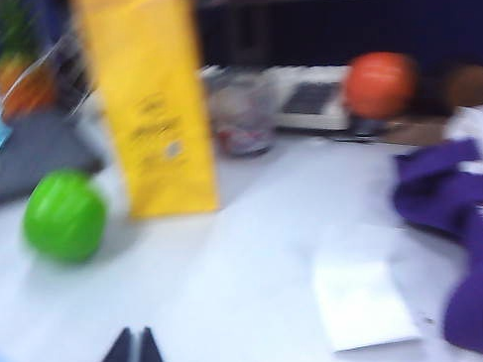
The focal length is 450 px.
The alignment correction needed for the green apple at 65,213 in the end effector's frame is 9.4cm to the left and 16.2cm down.
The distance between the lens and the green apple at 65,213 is 39.1cm.
